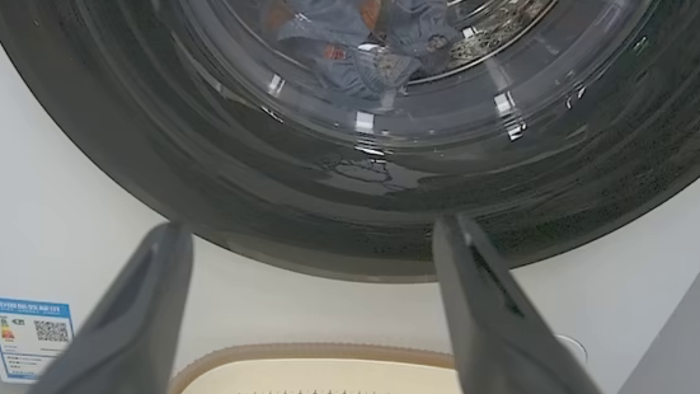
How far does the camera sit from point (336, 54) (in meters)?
0.425

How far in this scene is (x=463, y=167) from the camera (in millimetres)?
386

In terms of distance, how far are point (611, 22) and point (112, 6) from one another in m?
0.282

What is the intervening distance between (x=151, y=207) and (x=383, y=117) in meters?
0.157

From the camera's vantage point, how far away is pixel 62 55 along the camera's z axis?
0.307 m

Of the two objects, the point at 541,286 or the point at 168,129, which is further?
the point at 541,286

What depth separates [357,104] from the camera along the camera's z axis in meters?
0.415

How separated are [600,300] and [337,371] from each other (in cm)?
21.5

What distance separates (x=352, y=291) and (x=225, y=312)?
9.8 cm

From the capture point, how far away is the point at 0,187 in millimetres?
389

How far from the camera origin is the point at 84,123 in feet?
1.081

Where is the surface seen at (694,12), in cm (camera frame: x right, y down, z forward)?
(18.5, -9.9, 32.7)

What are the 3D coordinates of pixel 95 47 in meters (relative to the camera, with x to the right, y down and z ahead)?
(-0.132, -0.077, 0.310)

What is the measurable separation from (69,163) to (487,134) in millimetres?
262

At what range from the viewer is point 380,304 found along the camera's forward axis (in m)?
0.492

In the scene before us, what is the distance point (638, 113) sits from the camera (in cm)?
36.3

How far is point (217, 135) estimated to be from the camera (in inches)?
13.92

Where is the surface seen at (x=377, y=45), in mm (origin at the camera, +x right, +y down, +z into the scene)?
(20, -107, 433)

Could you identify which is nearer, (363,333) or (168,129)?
(168,129)

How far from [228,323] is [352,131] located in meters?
0.194
